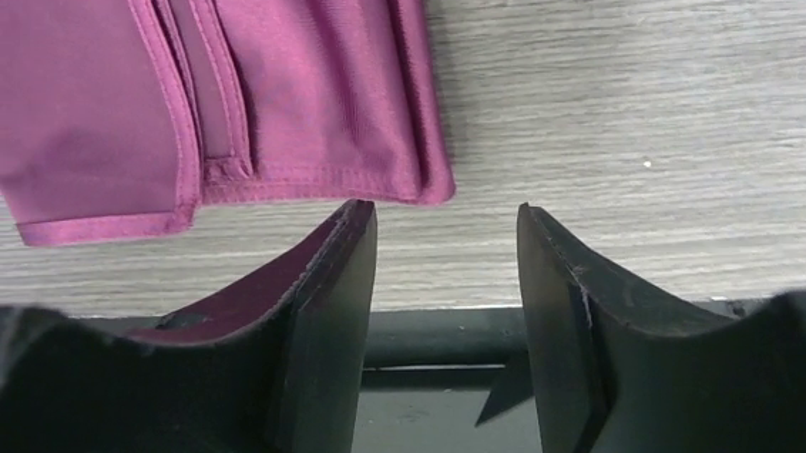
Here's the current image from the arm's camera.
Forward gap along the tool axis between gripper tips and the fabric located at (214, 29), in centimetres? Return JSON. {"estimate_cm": 6.1}
